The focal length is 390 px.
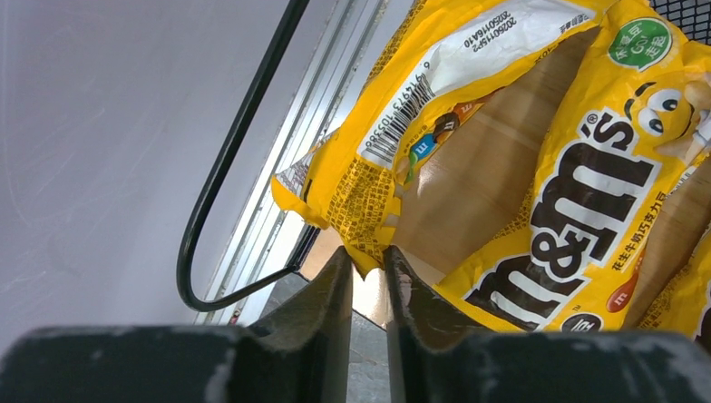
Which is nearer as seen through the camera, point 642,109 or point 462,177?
point 642,109

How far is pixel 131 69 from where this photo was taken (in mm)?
227

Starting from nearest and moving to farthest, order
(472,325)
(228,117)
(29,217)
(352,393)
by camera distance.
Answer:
(472,325) → (29,217) → (228,117) → (352,393)

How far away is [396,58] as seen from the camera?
0.401 ft

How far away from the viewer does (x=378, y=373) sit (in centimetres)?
35.3

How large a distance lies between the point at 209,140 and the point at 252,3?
0.355 feet

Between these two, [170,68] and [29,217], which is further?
[170,68]

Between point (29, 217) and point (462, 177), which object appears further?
point (29, 217)

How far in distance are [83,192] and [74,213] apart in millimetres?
15

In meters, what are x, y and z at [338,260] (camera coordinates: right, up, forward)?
(-0.005, -0.019, 0.126)

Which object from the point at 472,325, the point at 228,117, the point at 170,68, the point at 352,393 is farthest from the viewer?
the point at 352,393

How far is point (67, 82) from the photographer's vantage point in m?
0.20

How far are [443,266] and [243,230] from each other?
297mm

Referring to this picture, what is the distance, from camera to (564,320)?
0.410 feet

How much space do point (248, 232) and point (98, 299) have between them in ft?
0.47

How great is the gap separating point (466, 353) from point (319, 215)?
10.5cm

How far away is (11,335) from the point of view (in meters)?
0.25

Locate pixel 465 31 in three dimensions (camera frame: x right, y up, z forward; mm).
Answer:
(34, 52, 118)

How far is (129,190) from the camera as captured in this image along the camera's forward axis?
0.27m

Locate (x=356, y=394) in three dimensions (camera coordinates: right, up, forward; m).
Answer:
(0.002, -0.179, 0.361)

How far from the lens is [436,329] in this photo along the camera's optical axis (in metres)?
0.07

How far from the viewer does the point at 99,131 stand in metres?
0.23

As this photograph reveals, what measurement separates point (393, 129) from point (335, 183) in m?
0.03
